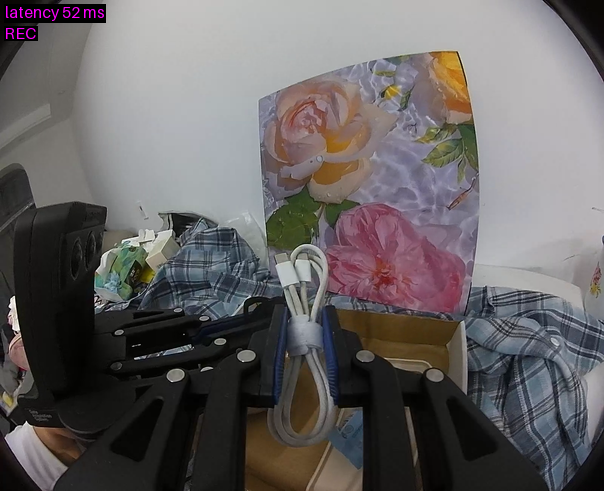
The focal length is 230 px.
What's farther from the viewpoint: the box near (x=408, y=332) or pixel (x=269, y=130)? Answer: Pixel (x=269, y=130).
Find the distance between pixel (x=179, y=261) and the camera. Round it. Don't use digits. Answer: Thirty-seven centimetres.
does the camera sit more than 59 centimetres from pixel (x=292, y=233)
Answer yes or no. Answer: No.
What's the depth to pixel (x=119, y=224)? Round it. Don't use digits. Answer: One hundred twenty-seven centimetres.
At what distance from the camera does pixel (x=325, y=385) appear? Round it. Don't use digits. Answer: Nine centimetres.
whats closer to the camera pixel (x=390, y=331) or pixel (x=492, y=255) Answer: Pixel (x=390, y=331).
